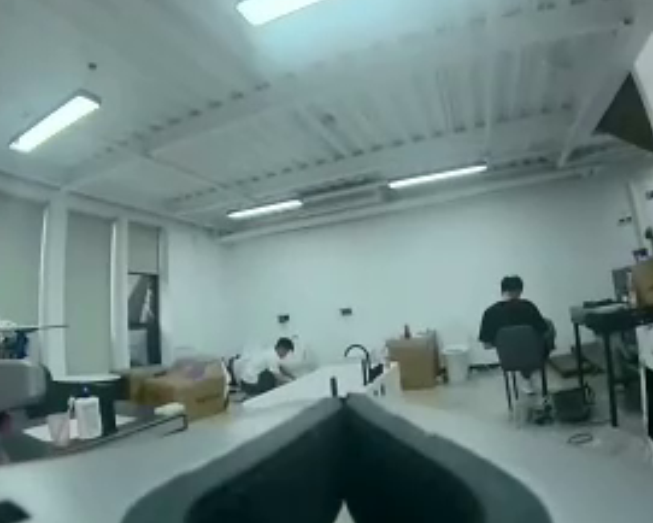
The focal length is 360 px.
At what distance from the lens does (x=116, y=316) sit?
169.87 inches

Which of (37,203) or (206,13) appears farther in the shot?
(37,203)

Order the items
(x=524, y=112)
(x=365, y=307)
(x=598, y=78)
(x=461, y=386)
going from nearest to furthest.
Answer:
(x=598, y=78), (x=524, y=112), (x=461, y=386), (x=365, y=307)

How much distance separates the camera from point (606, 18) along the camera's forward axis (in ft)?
5.277

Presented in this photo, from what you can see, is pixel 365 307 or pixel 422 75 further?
pixel 365 307

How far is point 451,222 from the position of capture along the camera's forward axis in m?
4.524

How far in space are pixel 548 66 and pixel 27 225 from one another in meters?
5.340

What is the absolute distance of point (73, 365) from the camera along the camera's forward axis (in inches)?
146.94

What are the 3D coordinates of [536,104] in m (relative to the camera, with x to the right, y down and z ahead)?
(2.027, -1.485, 2.974)

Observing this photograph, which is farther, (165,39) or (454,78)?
(454,78)

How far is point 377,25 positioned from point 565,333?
13.552 feet

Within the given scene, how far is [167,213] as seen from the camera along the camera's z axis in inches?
189.66

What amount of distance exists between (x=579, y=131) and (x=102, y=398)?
430.0 cm

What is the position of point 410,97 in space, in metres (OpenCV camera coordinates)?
(0.712, -1.385, 2.823)

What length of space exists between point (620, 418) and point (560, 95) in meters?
2.801

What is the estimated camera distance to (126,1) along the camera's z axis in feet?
5.043

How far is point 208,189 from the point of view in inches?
179.49

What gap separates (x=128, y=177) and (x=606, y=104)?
495.5 cm

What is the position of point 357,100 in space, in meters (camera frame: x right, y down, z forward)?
(0.254, -1.341, 2.816)

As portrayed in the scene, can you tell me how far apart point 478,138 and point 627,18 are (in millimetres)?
1936

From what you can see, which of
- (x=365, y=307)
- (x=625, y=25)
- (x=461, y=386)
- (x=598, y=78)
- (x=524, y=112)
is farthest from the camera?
(x=365, y=307)

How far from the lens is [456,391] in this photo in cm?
382.0

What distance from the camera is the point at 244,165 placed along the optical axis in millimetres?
3959
